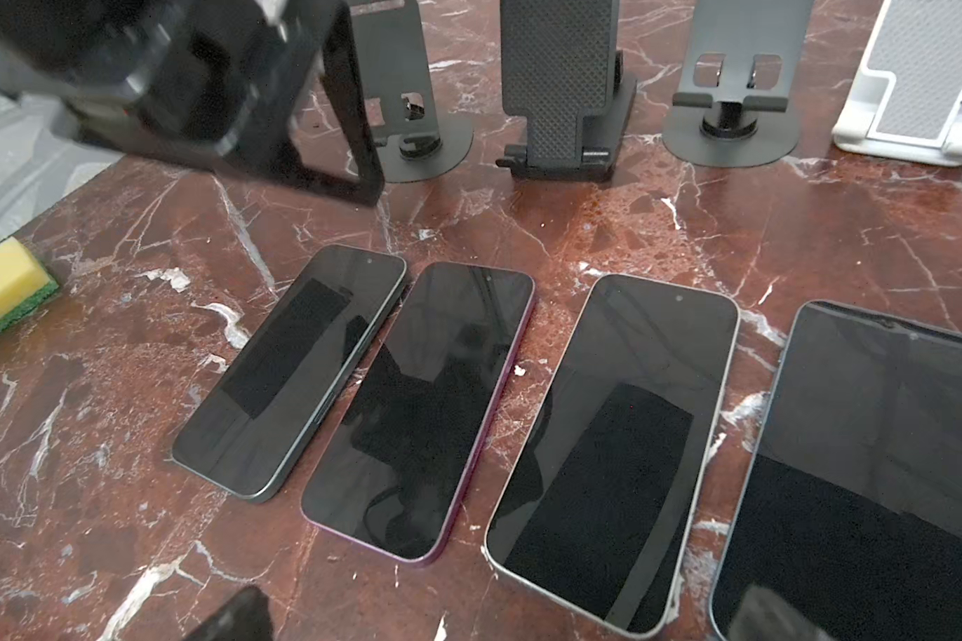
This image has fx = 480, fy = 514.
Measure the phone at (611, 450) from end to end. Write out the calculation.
Real span ≈ 14.6 cm
Edges: (566, 605), (661, 282)
Span in pixels = √((661 − 566)² + (605 − 282)²) = 337 px
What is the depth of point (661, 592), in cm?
16.7
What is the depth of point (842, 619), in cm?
15.3
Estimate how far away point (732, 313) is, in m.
0.223
